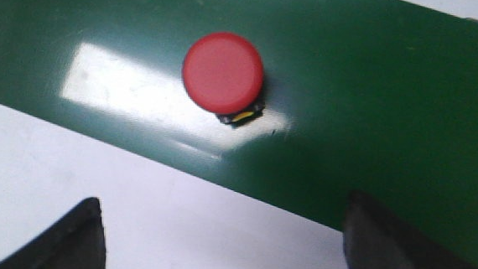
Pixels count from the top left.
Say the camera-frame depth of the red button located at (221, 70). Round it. Roughly 7 inches
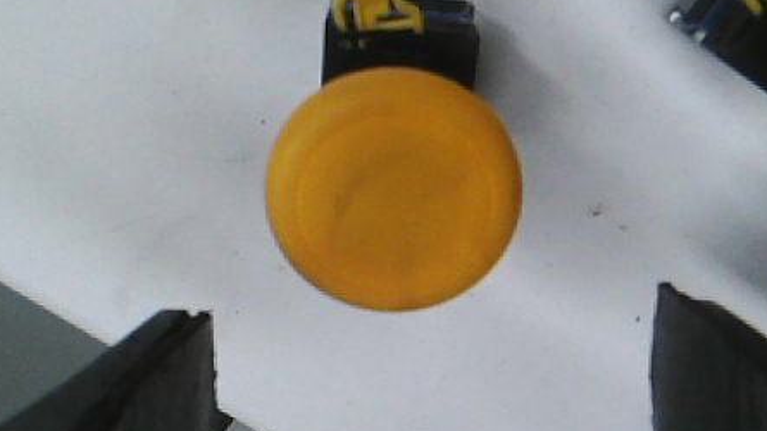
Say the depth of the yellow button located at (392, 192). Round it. Roughly 5 inches
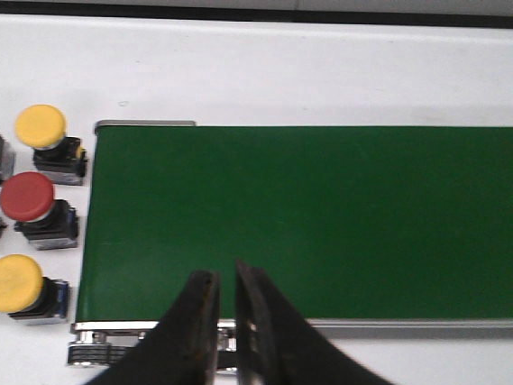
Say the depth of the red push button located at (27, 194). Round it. Roughly 12 inches
